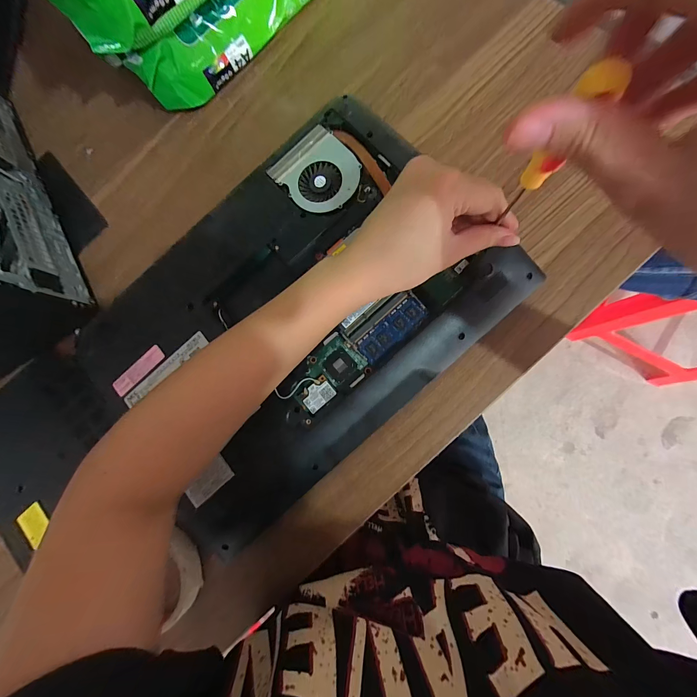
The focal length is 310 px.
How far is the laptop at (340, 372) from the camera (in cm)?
28.8
